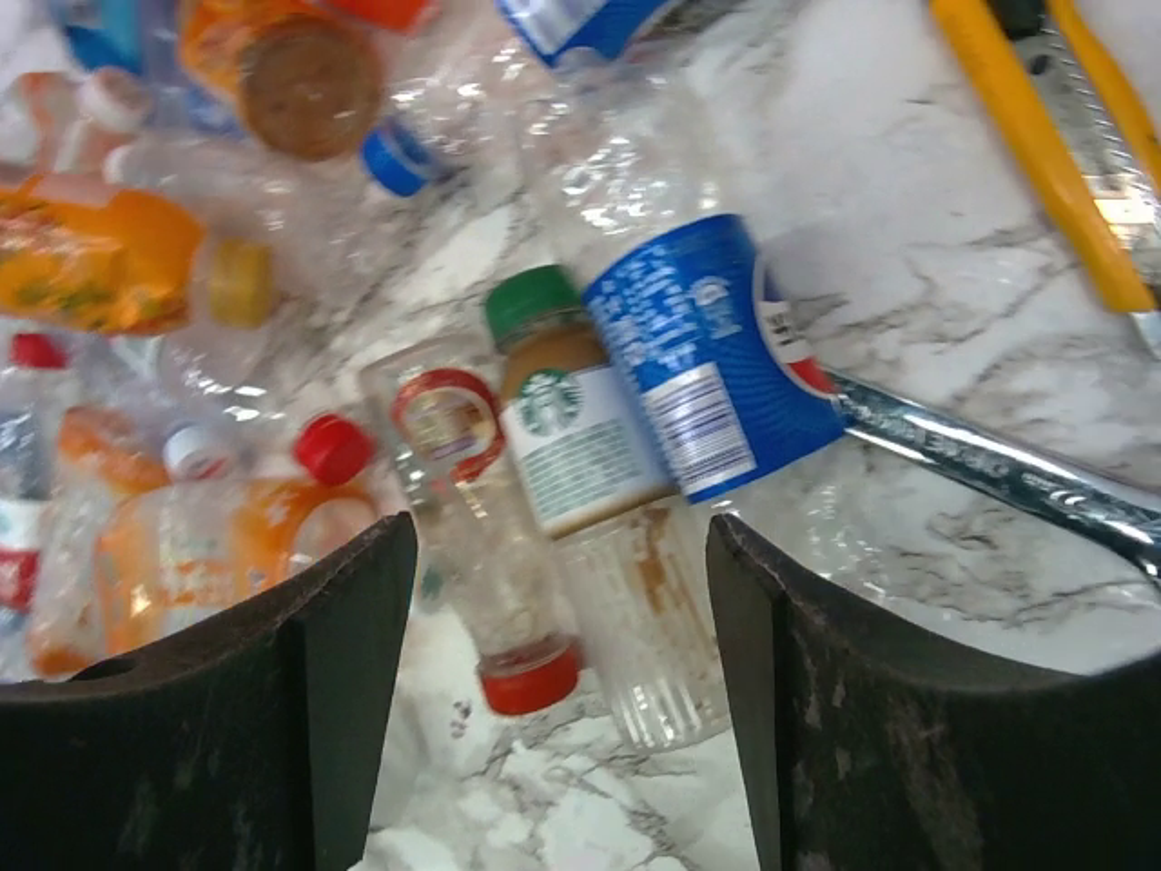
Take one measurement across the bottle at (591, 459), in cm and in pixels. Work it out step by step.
Physical span ≈ 17.1 cm
Endpoints: (523, 272), (694, 741)
Apparent span = √((694 − 523)² + (741 − 272)²) = 499 px
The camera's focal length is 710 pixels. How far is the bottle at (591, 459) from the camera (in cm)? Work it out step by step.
Distance = focal length × physical span / apparent span = 710 × 17.1 / 499 = 24.3 cm
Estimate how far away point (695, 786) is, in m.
0.279
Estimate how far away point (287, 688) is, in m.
0.088
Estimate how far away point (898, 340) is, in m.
0.231
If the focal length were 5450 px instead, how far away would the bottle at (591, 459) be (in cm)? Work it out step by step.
Distance = focal length × physical span / apparent span = 5450 × 17.1 / 499 = 186.8 cm
